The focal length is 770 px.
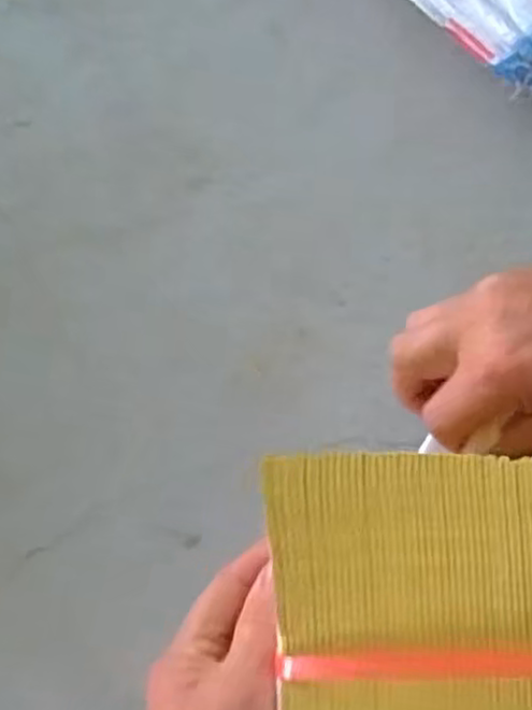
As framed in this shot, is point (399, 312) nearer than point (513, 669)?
No

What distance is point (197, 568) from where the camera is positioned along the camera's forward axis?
3.577ft

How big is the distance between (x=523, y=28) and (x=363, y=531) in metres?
0.994

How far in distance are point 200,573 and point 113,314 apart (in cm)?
39.0

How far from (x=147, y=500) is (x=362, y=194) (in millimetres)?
576

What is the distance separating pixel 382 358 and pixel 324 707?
855mm

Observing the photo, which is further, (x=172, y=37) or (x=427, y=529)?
(x=172, y=37)

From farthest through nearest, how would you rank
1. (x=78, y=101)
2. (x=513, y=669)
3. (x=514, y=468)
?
(x=78, y=101), (x=514, y=468), (x=513, y=669)

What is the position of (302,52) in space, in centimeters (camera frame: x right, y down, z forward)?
(6.2, -49.6, 126.1)

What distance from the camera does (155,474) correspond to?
43.83 inches

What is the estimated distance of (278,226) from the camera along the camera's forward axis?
1225mm

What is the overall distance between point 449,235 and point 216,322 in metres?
0.385

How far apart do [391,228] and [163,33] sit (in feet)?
1.650

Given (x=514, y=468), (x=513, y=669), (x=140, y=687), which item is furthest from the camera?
(x=140, y=687)

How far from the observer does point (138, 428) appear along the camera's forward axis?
1124 mm

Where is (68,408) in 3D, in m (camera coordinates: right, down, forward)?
(-0.276, 0.075, 1.129)

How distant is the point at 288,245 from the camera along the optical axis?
1206mm

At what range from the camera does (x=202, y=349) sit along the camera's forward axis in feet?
3.764

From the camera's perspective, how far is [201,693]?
0.277 m

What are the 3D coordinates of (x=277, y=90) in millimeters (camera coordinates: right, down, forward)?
(22, -432, 1263)

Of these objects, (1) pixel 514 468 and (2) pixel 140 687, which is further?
(2) pixel 140 687

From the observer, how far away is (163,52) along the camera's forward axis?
1295 mm

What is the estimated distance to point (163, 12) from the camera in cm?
130.0
